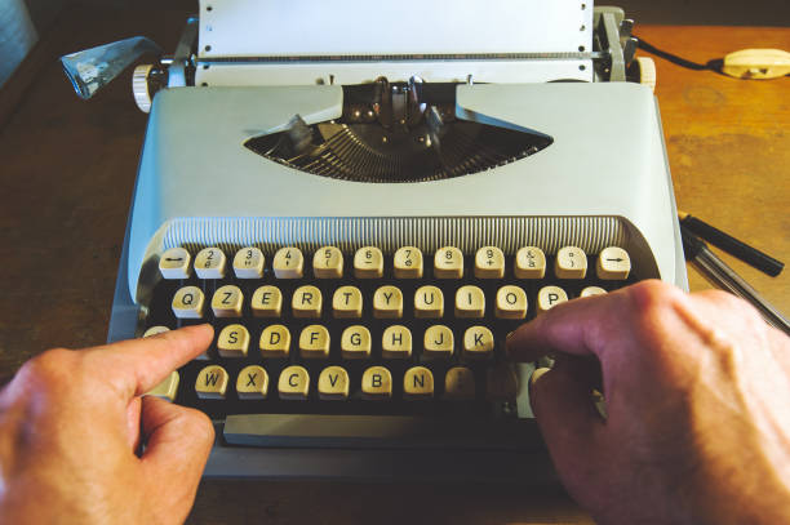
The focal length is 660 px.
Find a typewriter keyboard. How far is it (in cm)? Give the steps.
Pixel: (362, 332)
Edge pixels: (145, 336), (633, 277)
Apparent span = √((633 − 145)² + (336 − 277)²) = 492 px
True span ≈ 23.6 cm
Distance from the camera = focal length × true span ÷ apparent span = 660 × 23.6 ÷ 492 = 31.7 cm
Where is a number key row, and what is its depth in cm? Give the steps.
Pixel: (403, 262)
Edge pixels: (159, 262), (627, 262)
Apparent span = 627 − 159 = 468 px
True span ≈ 22.3 cm
Distance from the camera = focal length × true span ÷ apparent span = 660 × 22.3 ÷ 468 = 31.4 cm
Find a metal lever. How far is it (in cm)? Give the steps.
Pixel: (103, 63)
Edge pixels: (69, 79), (152, 41)
Apparent span = √((152 − 69)² + (79 − 41)²) = 91 px
True span ≈ 4.9 cm
Distance from the camera = focal length × true span ÷ apparent span = 660 × 4.9 ÷ 91 = 35.5 cm
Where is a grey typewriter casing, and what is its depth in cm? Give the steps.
Pixel: (422, 214)
Edge pixels: (124, 241), (670, 199)
Apparent span = √((670 − 124)² + (241 − 199)²) = 548 px
True span ≈ 26.8 cm
Distance from the camera = focal length × true span ÷ apparent span = 660 × 26.8 ÷ 548 = 32.3 cm
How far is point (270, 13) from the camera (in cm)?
37.0
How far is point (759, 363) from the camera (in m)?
0.227
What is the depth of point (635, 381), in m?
0.222
